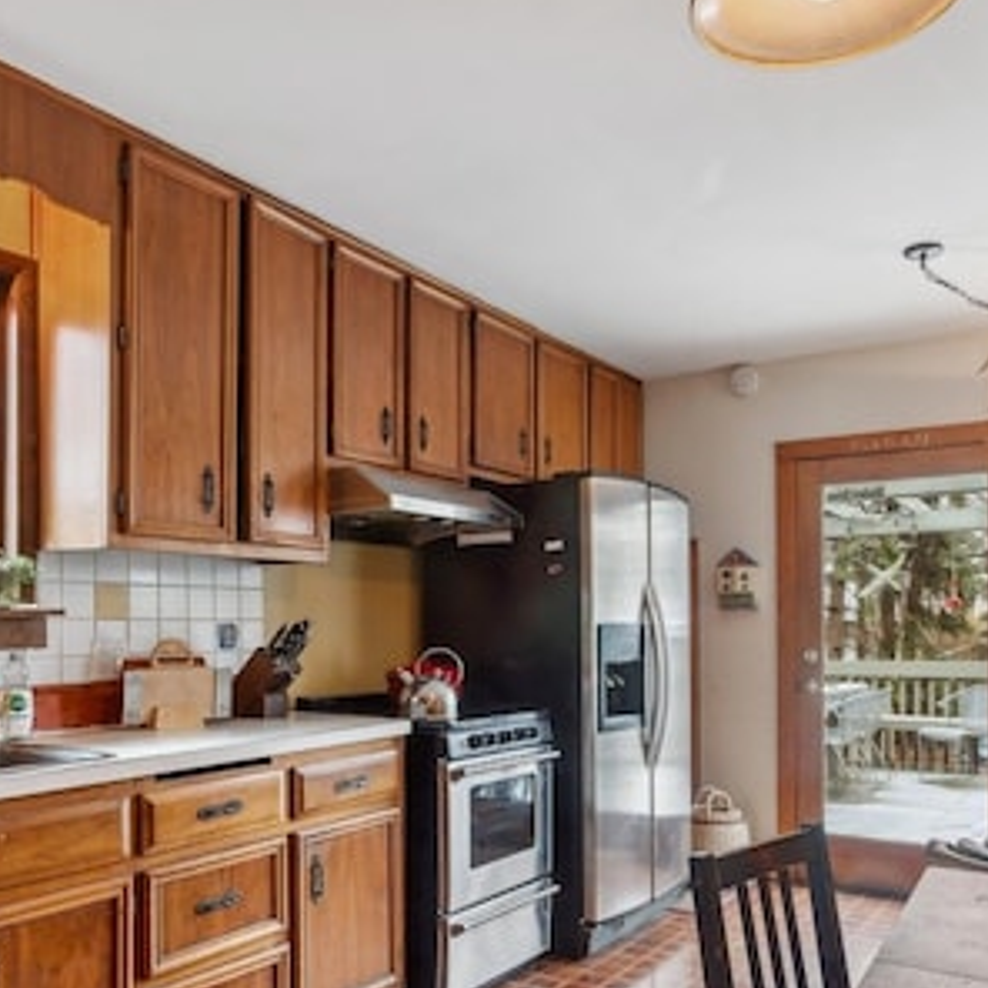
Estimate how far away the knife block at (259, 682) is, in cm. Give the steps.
Endpoints: (262, 646), (262, 718)
Actual span: about 23.5 cm
Span in the image = 718 - 646 = 72 px
Focal length: about 990 px
Distance = focal length * actual span / span in the image = 990 * 23.5 / 72 = 323.1 cm
